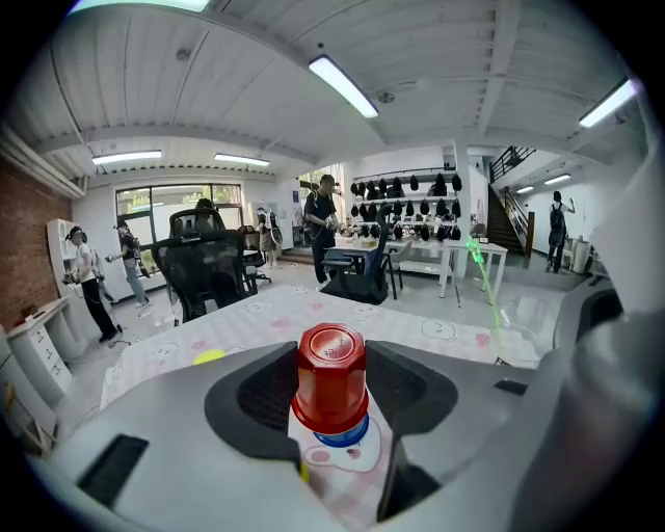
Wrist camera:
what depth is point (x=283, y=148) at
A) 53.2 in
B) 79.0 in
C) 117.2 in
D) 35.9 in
C) 117.2 in
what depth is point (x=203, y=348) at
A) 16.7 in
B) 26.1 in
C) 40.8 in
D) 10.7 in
D) 10.7 in
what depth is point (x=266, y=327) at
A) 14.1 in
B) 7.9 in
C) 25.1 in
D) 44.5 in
A) 14.1 in
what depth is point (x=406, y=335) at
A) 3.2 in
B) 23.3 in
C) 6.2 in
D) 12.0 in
D) 12.0 in
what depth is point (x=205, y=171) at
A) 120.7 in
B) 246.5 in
A) 120.7 in
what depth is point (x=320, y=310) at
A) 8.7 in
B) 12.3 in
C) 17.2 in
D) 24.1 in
C) 17.2 in
